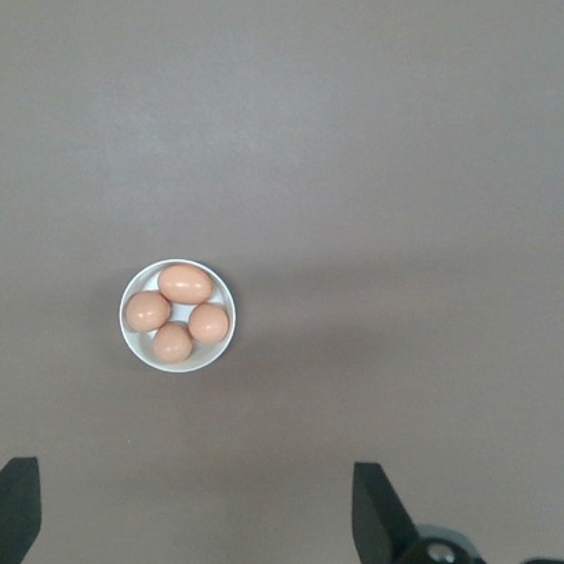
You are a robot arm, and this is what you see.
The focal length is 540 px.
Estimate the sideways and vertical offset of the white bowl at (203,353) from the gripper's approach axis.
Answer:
2.0 cm left, then 6.4 cm down
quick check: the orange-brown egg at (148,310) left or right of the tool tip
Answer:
left
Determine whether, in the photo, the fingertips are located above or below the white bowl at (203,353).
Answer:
below
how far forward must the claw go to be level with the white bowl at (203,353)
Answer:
39.4 cm
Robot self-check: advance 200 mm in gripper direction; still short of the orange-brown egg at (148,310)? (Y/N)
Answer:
Y
